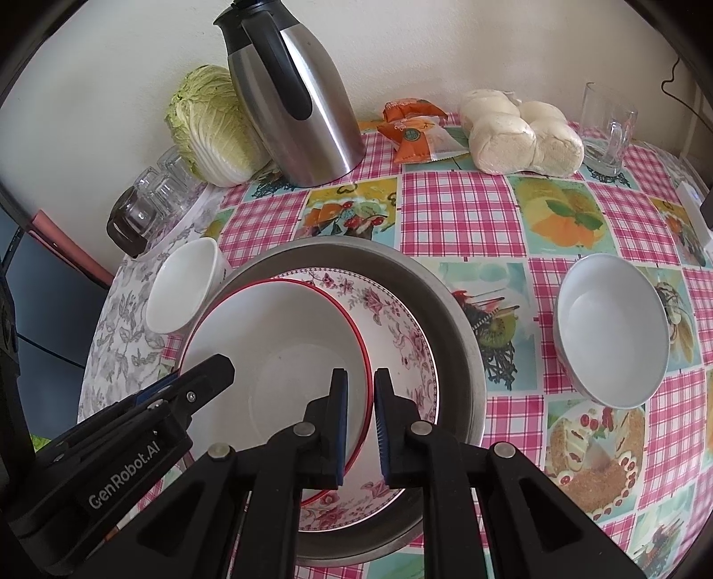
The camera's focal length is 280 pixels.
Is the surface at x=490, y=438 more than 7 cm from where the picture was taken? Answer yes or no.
Yes
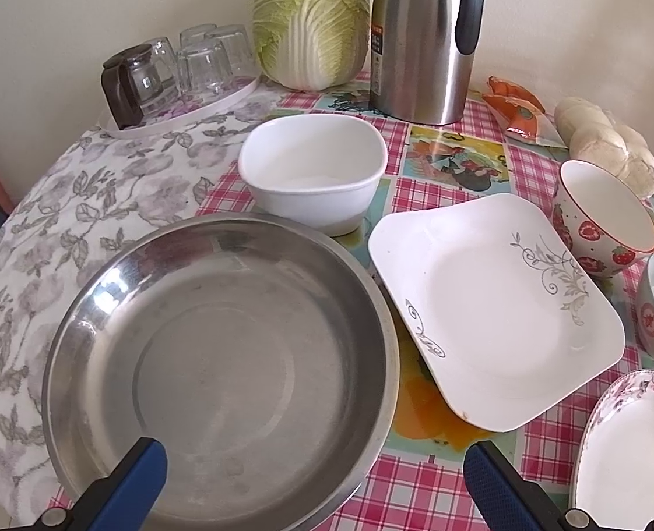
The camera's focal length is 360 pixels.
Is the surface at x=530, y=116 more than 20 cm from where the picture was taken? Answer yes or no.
Yes
